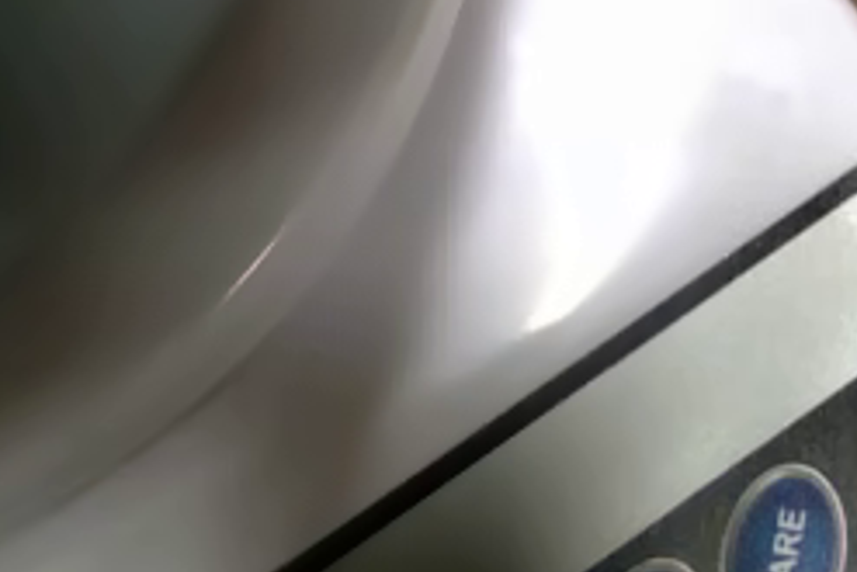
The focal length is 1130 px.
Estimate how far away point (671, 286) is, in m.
0.099
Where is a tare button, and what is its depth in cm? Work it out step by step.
Location: (789, 521)
Endpoints: (723, 554), (844, 554)
Size in the image = 844 − 723 = 121 px
Physical size ≈ 1.1 cm
Distance = focal length × physical size / size in the image = 1130 × 1.1 / 121 = 10.3 cm
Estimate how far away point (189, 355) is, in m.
0.096
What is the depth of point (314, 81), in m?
0.098
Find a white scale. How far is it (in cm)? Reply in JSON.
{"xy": [671, 383], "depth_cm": 9.8}
